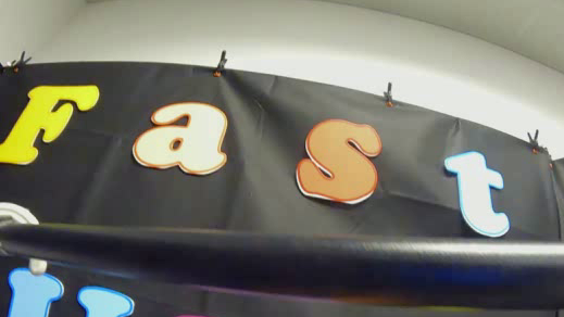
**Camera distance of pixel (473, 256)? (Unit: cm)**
Approximately 6.3 cm.

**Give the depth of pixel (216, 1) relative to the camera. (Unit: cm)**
Approximately 200.8 cm.

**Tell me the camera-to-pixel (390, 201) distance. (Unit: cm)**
Approximately 73.6 cm.

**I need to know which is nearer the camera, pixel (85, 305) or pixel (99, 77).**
Pixel (85, 305).

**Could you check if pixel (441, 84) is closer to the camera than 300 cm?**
Yes.

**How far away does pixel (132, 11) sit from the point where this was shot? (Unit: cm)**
Approximately 191.5 cm.

